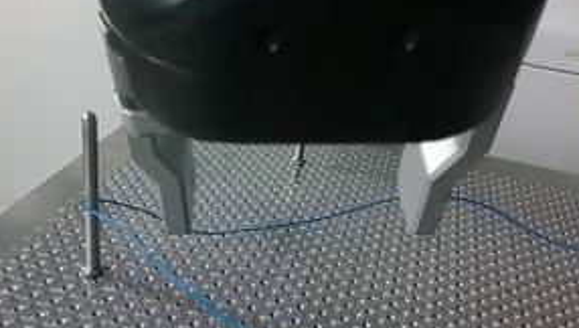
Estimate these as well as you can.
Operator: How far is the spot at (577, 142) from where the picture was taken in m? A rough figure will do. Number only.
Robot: 1.3
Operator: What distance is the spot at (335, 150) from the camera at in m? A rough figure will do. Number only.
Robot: 0.9
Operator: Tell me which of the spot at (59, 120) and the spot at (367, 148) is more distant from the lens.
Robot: spot at (59, 120)
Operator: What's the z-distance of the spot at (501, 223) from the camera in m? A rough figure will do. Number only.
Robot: 0.7
